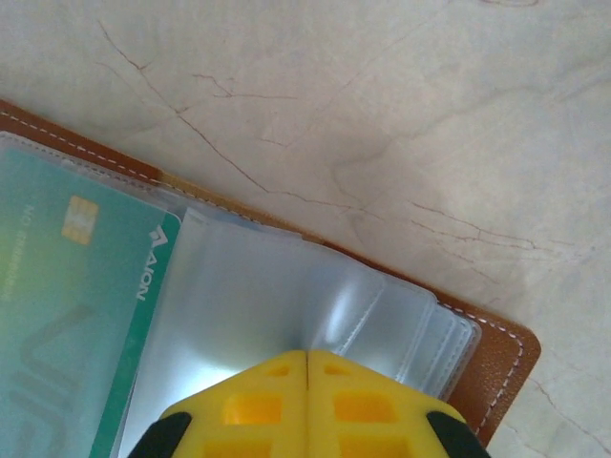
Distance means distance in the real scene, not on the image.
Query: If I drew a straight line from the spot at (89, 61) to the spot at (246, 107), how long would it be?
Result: 4.4 centimeters
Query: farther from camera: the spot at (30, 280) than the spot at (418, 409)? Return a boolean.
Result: true
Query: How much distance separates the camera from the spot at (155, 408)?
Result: 9.9 centimeters
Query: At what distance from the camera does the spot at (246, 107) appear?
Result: 9.3 centimeters
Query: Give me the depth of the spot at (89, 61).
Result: 9.6 centimeters
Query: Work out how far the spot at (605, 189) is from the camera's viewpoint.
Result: 8.6 centimeters
